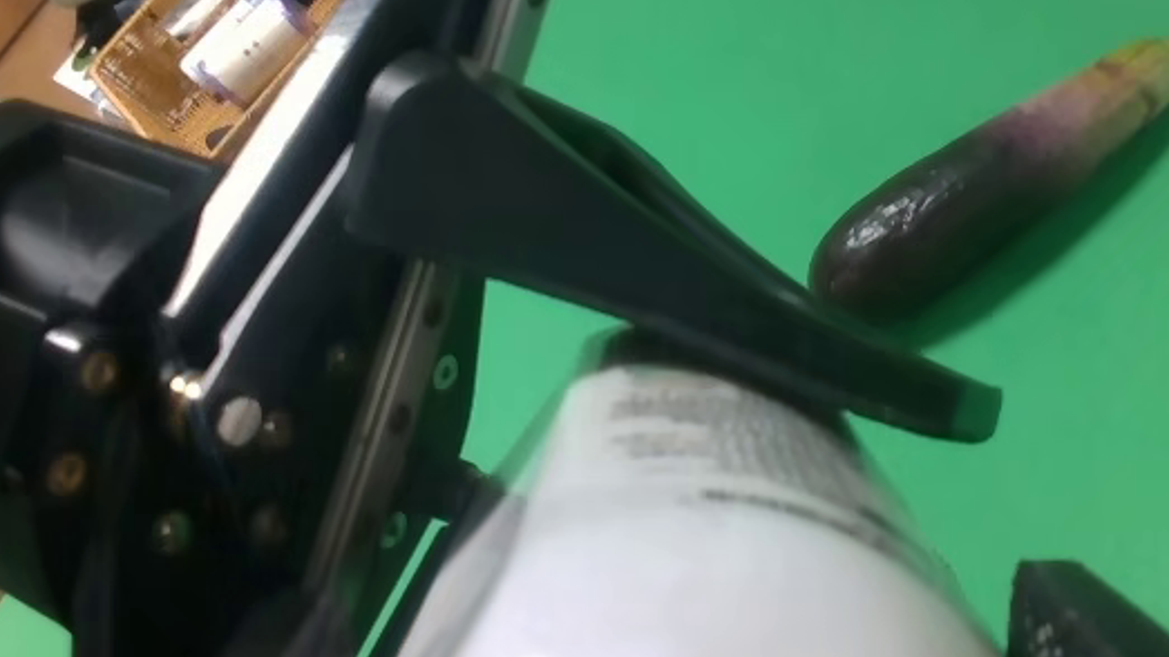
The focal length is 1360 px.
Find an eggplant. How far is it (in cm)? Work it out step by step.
Location: (935, 220)
Edges: (986, 123), (1051, 207)
Span in the image = √((1051 − 986)² + (207 − 123)²) = 106 px
Actual span ≈ 3.9 cm
Depth = focal length × actual span / span in the image = 1360 × 3.9 / 106 = 50.0 cm
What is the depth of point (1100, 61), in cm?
49.7
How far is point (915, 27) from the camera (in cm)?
61.5
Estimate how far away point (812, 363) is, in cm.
15.4
